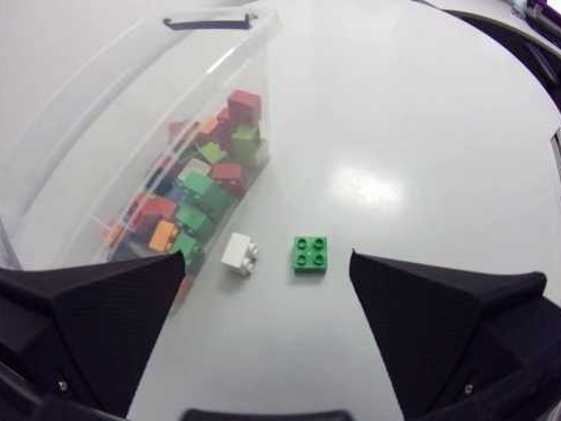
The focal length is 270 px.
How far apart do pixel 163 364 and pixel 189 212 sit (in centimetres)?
16.7

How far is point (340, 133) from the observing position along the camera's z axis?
1.097ft

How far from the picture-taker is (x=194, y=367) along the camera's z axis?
0.722 ft

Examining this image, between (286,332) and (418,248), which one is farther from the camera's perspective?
(418,248)

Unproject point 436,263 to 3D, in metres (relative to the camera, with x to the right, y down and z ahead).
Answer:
(0.166, 0.059, 0.244)

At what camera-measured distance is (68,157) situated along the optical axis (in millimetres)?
208

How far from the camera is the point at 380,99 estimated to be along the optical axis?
0.360 meters

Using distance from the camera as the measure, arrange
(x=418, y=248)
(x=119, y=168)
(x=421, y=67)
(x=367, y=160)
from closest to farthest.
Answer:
(x=119, y=168) < (x=418, y=248) < (x=367, y=160) < (x=421, y=67)

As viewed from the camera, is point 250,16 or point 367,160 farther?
point 367,160

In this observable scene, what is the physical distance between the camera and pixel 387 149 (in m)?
0.317

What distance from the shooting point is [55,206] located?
20.7 cm

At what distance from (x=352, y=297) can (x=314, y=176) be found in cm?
14.5

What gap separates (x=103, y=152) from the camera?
0.247 metres

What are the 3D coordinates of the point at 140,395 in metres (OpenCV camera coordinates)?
(-0.144, 0.204, 0.204)

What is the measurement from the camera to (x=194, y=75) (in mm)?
284

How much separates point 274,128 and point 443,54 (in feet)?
1.423

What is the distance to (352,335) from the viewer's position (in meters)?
0.224

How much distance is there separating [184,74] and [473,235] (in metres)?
0.405

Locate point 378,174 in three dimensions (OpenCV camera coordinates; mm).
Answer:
(117, -41, 301)

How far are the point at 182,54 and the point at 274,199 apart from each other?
0.206m

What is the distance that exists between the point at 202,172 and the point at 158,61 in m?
0.188

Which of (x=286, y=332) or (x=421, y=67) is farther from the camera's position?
(x=421, y=67)

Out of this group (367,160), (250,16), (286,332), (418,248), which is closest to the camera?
(250,16)
